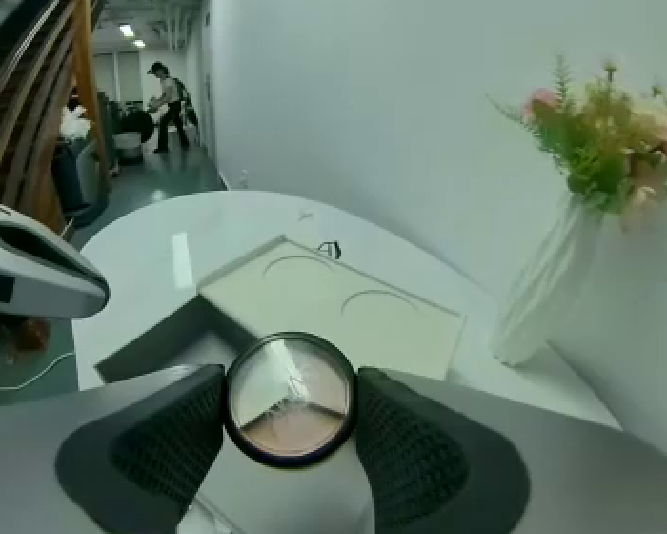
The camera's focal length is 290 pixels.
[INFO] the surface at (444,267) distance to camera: 494mm
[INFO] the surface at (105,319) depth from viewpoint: 310mm
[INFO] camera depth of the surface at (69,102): 1581mm
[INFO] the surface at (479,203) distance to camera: 417mm
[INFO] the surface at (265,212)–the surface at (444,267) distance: 377mm
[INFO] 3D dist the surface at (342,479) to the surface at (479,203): 396mm
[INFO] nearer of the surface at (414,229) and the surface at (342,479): the surface at (342,479)
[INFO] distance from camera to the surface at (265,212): 608mm
